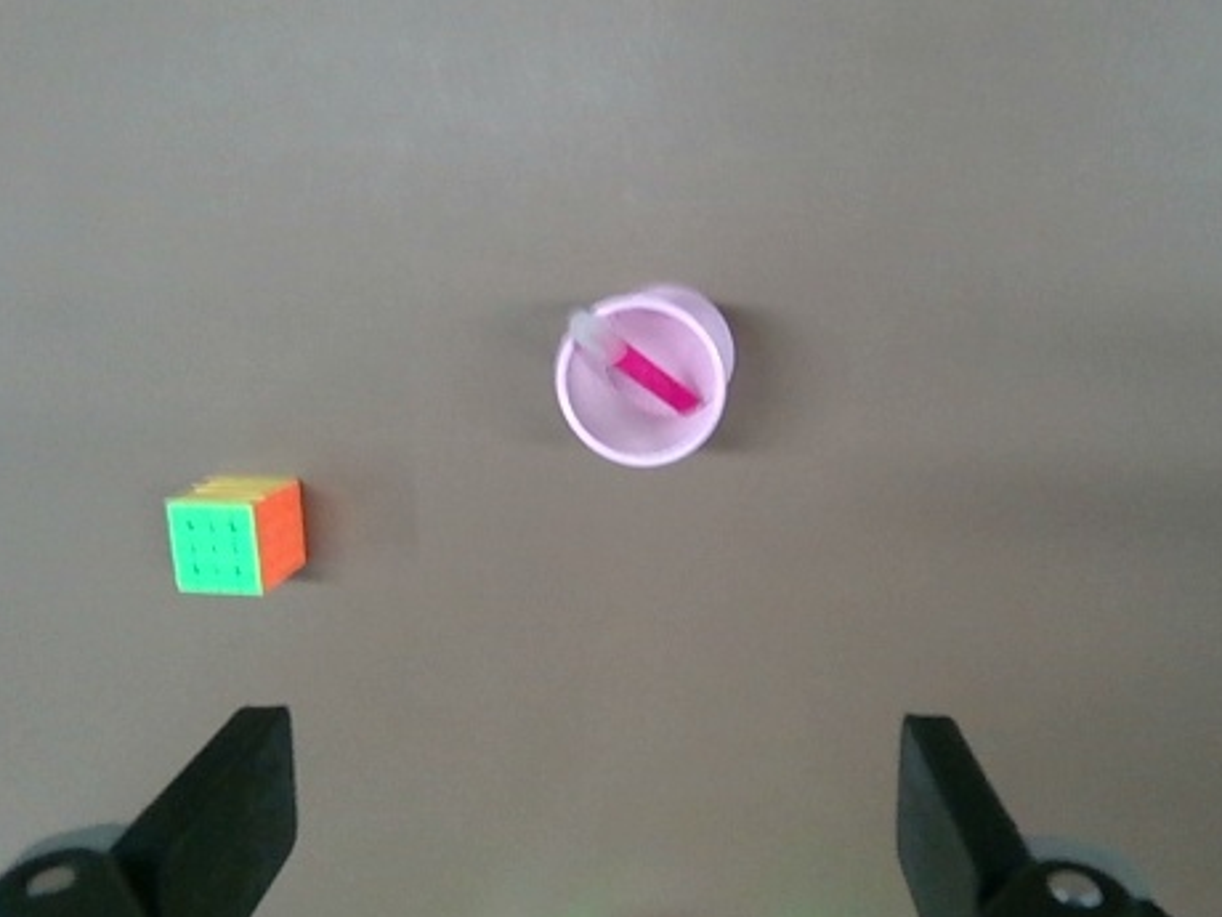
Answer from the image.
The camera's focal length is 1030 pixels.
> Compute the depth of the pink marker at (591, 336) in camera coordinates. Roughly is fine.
The camera is 57 centimeters from the pink marker at (591, 336).
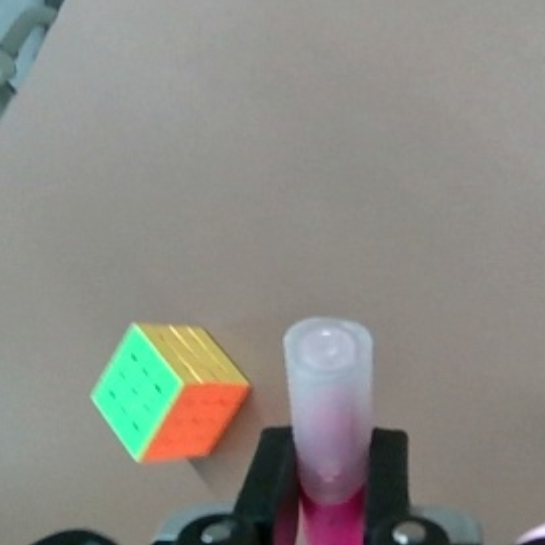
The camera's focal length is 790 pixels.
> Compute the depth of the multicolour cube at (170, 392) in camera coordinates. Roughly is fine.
The camera is 45 centimeters from the multicolour cube at (170, 392).
